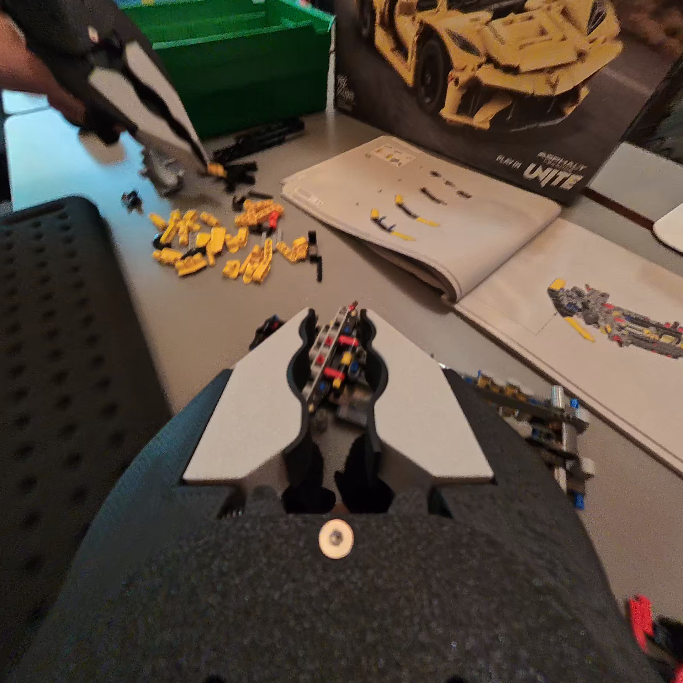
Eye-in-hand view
distance to the open instruction booklet located at (425, 207) minus distance to the black perforated board located at (55, 332): 110 millimeters.
farther from viewpoint pixel (190, 44) vs pixel (20, 657): Pixel (190, 44).
depth to the green bin located at (240, 55): 359 millimeters.
pixel (16, 406) distance from viewpoint: 184 millimeters.
viewer distance to pixel (236, 49): 352 millimeters.
